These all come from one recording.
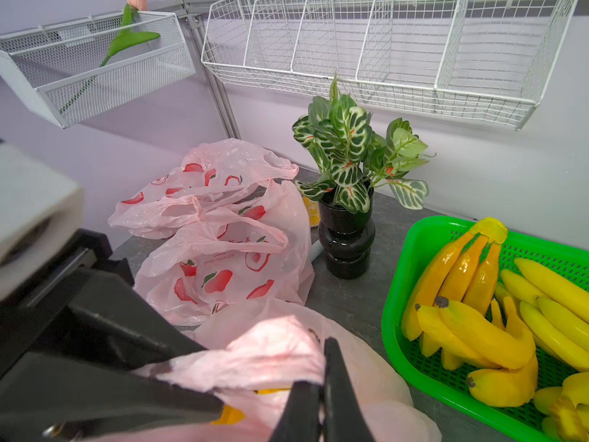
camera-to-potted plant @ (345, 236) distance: 41.2cm.
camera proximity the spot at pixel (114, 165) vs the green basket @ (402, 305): The green basket @ (402, 305).
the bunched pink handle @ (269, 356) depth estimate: 8.6cm.
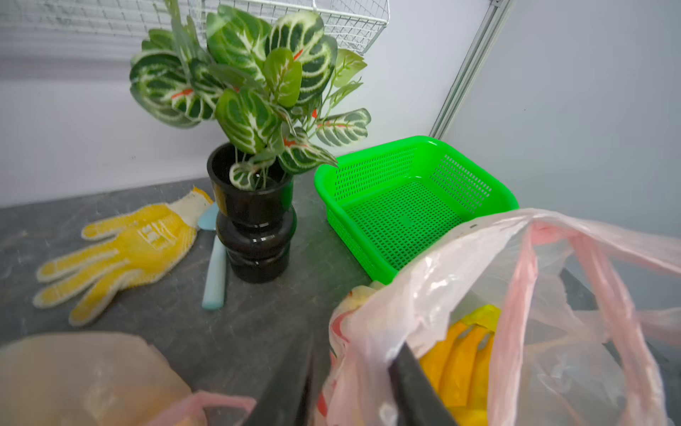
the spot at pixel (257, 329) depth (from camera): 32.4cm.
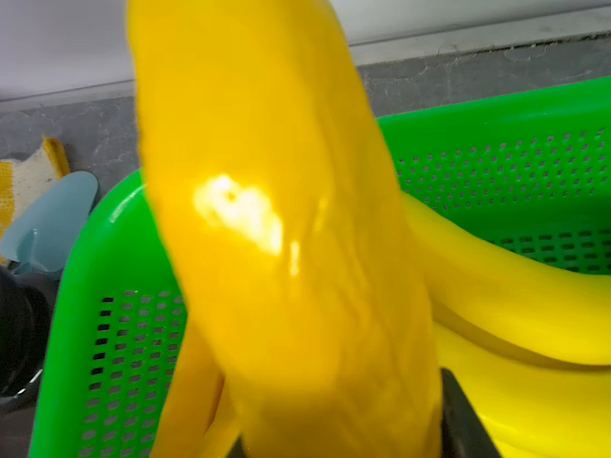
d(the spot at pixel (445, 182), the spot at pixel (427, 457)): 15.1cm.
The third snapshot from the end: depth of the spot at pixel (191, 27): 65.2cm.
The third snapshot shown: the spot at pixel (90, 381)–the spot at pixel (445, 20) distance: 33.0cm.
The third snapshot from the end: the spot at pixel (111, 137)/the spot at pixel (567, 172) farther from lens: The spot at pixel (111, 137).
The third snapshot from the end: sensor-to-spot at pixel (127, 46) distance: 51.9cm.
